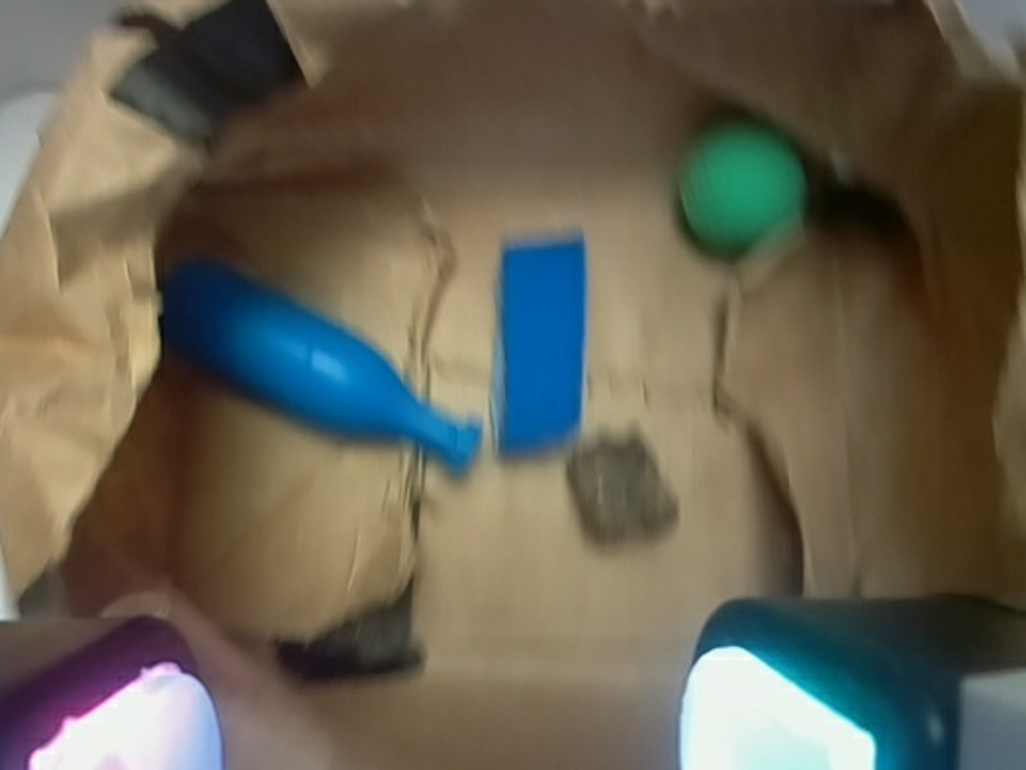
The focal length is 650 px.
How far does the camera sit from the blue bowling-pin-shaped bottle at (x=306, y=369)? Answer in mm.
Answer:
201 mm.
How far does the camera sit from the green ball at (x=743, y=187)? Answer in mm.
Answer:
205 mm.
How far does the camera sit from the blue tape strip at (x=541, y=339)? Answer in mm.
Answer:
208 mm.
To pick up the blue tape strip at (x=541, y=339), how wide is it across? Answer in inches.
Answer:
Around 1.1 in across.
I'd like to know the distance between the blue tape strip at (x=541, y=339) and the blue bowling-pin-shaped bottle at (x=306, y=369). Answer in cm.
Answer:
Somewhere around 7.5 cm.
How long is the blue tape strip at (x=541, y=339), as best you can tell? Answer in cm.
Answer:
My estimate is 7.1 cm.
